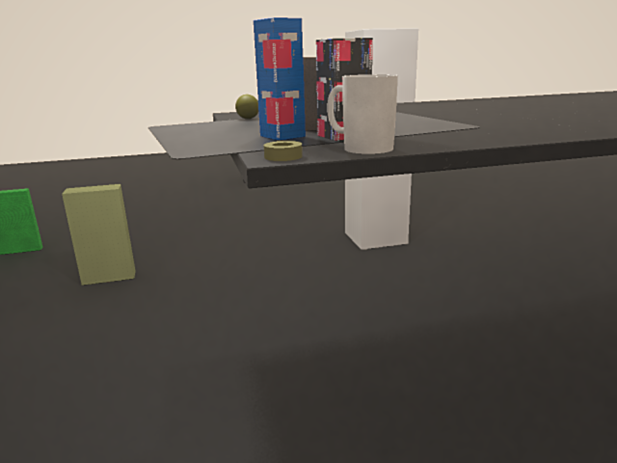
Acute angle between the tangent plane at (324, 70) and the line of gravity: 0°
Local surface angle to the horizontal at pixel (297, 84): 90°
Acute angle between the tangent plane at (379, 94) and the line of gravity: 1°
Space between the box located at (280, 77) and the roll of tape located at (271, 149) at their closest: 10.9 cm
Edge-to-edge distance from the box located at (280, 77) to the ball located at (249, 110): 22.0 cm
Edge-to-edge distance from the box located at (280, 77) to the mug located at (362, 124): 8.7 cm
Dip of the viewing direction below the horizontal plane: 20°
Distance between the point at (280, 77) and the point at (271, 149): 18.9 cm
